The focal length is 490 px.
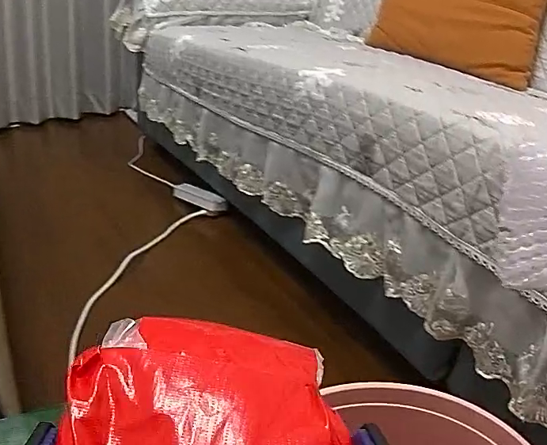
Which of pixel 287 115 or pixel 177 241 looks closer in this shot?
pixel 287 115

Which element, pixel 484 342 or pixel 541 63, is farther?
pixel 541 63

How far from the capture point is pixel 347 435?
106 millimetres

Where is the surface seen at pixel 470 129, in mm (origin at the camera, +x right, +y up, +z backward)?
(241, 119, -556)

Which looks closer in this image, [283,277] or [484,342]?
[484,342]

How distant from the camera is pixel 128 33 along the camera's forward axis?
4.769 ft

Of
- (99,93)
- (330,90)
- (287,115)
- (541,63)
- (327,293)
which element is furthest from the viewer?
(99,93)

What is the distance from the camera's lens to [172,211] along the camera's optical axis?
3.942 ft

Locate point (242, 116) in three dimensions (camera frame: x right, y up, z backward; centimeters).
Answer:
(-5.9, 22.0, -98.6)

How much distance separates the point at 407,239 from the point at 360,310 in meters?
0.18

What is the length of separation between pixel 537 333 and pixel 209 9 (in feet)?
4.66

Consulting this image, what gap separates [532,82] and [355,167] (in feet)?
2.22

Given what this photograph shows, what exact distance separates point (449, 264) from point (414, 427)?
0.961 ft

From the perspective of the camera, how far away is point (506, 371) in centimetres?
52.8

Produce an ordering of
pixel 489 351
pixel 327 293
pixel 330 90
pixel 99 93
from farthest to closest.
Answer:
1. pixel 99 93
2. pixel 327 293
3. pixel 330 90
4. pixel 489 351

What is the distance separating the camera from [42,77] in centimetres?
181.7

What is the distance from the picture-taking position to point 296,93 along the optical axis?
2.701 ft

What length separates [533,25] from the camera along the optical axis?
100.3cm

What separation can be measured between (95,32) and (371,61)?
1.35 meters

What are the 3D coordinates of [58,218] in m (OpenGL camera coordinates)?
(-0.523, 0.021, -1.119)

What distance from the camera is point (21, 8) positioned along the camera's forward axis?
5.398 ft

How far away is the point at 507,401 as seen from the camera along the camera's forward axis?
0.53 m

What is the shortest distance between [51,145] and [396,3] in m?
1.26
